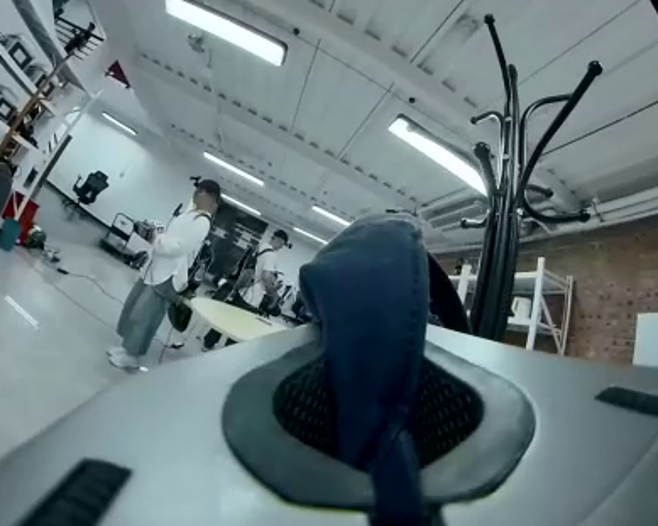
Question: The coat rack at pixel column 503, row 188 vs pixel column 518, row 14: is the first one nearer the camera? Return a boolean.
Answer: true

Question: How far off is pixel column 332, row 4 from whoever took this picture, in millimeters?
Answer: approx. 1182mm

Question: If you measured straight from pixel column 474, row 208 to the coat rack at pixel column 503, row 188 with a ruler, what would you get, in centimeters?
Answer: approx. 274.5cm

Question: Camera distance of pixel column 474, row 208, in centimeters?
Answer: approx. 262.9cm

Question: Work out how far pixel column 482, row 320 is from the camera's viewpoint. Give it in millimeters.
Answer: approx. 305mm

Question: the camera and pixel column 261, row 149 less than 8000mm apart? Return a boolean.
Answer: true

